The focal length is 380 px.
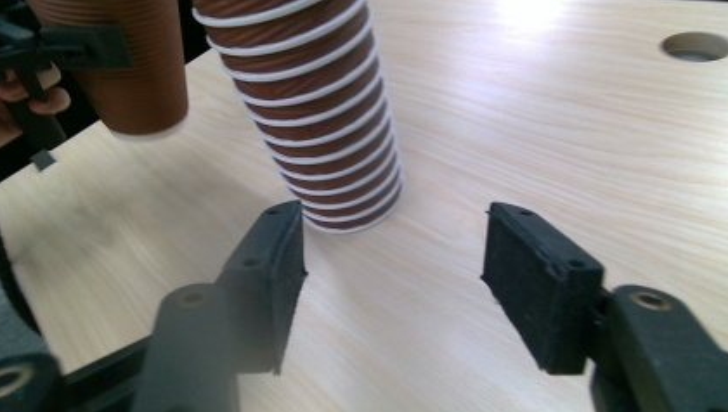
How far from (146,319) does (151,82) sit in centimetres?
16.6

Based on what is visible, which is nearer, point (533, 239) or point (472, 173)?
point (533, 239)

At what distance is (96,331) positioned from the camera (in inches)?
10.58

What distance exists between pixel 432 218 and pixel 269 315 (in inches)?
8.15

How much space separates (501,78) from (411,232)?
0.193 metres

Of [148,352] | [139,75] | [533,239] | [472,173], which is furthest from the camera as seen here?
[472,173]

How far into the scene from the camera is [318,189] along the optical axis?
0.246m

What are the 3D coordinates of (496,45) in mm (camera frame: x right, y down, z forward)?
(139, -168, 394)

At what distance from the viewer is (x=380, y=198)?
10.37 inches

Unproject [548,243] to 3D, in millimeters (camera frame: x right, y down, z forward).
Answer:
(40, 8, 83)

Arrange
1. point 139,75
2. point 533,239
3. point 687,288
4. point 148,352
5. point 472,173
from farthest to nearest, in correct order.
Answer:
1. point 472,173
2. point 139,75
3. point 687,288
4. point 533,239
5. point 148,352

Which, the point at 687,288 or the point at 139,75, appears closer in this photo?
the point at 687,288

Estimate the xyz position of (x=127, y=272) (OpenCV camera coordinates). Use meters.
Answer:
(-0.191, 0.054, 0.299)

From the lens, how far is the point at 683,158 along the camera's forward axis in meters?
0.257

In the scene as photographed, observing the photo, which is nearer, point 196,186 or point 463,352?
point 463,352

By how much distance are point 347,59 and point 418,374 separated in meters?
0.170

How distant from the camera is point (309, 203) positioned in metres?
0.261

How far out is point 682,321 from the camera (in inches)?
2.48

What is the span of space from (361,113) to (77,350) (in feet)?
0.850

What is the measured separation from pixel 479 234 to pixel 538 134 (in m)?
0.109

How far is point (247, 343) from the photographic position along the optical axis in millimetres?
74

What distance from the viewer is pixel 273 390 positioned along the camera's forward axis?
0.706ft

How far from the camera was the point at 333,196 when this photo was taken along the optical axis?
249mm
